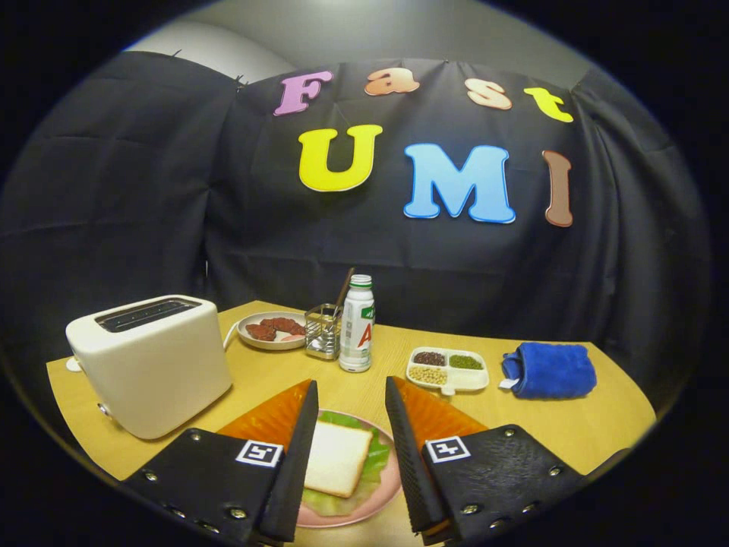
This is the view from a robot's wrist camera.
Q1. I'd like the distance from the camera to the point at (230, 301).
A1. About 98.8 cm.

Q2. How much is the distance from the white toaster @ (155, 365) to the leafy greens @ (375, 463)?
A2. About 28.1 cm.

Q3. I'd like the distance from the camera to the blue cloth @ (550, 369).
A3. About 31.8 cm.

Q4. distance camera the bottle @ (358, 324)
A4. About 42.1 cm.

Q5. What's the distance to the white toaster @ (155, 365) from the camera position?
A5. About 18.4 cm.

Q6. What's the z-distance of the leafy greens @ (375, 463) from the camera?
A6. About 20.0 cm.

Q7. Depth comparison between the point at (235, 152) and the point at (468, 327): which is farther?
A7. The point at (235, 152).

Q8. How much distance separates the camera from the point at (506, 191)?
A8. About 64.6 cm.

